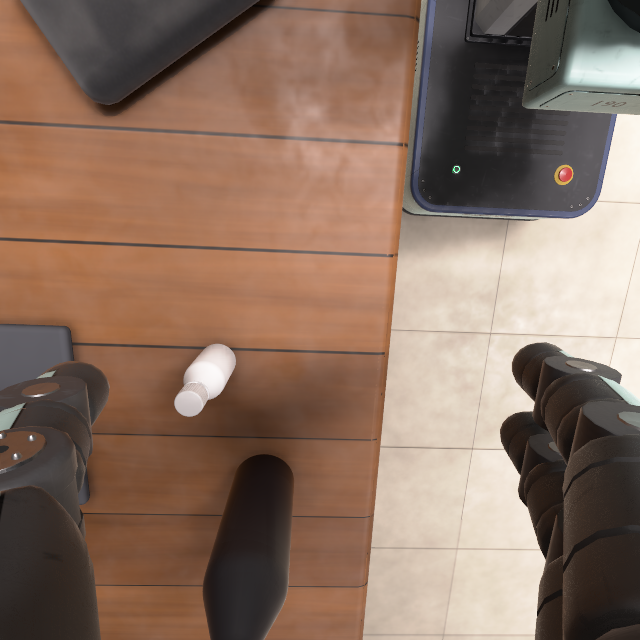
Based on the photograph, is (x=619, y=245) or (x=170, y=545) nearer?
(x=170, y=545)

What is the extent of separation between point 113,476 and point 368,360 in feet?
1.006

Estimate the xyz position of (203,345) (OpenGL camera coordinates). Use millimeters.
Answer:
(-118, -26, -378)

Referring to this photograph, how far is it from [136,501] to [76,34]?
1.445ft

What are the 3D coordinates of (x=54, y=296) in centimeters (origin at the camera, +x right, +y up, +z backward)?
(-25.7, 2.3, -36.1)

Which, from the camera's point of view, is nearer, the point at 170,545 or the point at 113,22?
the point at 113,22

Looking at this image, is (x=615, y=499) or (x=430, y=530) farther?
(x=430, y=530)

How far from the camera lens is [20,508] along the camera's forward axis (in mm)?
67

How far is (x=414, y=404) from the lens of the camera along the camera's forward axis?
1345 millimetres

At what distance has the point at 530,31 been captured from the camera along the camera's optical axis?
812 mm

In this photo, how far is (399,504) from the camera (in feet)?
4.737

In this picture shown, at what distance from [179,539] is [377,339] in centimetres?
32.6

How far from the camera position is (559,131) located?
2.950ft

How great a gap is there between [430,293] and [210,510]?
1.010 metres

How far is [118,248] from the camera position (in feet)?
1.157

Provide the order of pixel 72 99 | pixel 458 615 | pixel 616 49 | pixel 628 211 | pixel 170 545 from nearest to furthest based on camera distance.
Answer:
pixel 72 99 < pixel 616 49 < pixel 170 545 < pixel 628 211 < pixel 458 615

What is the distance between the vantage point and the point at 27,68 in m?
0.315

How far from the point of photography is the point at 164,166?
337mm

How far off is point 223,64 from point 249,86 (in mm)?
27

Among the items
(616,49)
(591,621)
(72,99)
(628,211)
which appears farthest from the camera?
(628,211)

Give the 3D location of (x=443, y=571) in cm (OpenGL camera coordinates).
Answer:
(50.5, -102.8, -152.7)

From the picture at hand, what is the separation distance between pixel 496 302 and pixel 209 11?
1207mm

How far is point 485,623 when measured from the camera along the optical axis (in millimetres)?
1599
